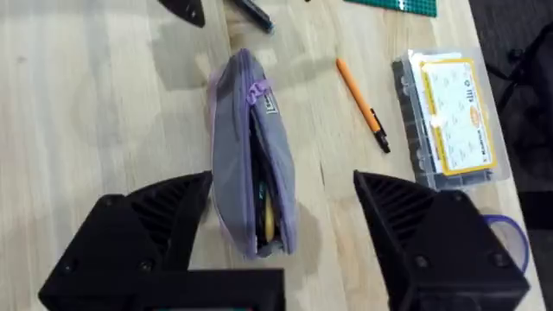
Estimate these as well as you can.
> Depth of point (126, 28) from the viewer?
Roughly 36.7 centimeters from the viewpoint.
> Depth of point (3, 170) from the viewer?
Roughly 31.4 centimeters from the viewpoint.
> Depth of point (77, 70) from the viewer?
Roughly 34.6 centimeters from the viewpoint.
